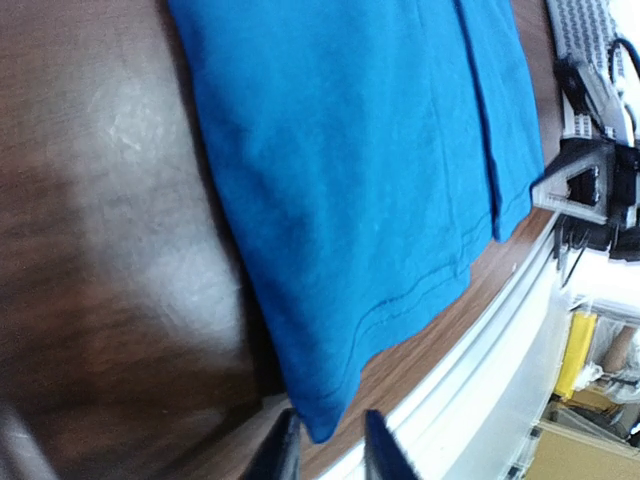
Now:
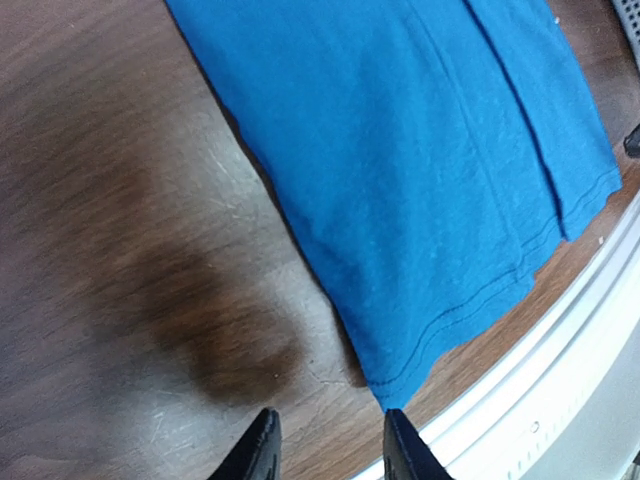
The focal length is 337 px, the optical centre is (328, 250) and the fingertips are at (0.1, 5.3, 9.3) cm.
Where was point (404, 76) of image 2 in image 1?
[382, 5]
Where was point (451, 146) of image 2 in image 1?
[414, 102]
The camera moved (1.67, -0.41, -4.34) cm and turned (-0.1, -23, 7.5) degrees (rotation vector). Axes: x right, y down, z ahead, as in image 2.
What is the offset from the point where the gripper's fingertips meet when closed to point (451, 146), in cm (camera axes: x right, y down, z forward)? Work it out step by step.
Same point in image 1: (414, 102)
Lens distortion: significant, but it mostly cancels in the depth
Without the rotation = (414, 102) rotated by (0.1, 23, -7.5) degrees = (557, 49)
Shift in x = 557 − 451 = 106 px
Pixels from centre = 557 − 328 = 229 px
Depth = (focal length × move right − pixels from centre × move ahead) / shift = (337 × 1.67 − 229 × (-4.34)) / 106 = (562.79 − (-993.86)) / 106 = 1556.65 / 106 = 14.7 cm
Right of the camera ≈ 5.8 cm
Down from the camera ≈ -4.9 cm
From the fingertips = (right, down, depth) − fingertips = (5.8, -4.9, 14.7) − (0.1, 5.3, 9.3) = (5.7, -10.2, 5.4) cm
Between the fingers? no
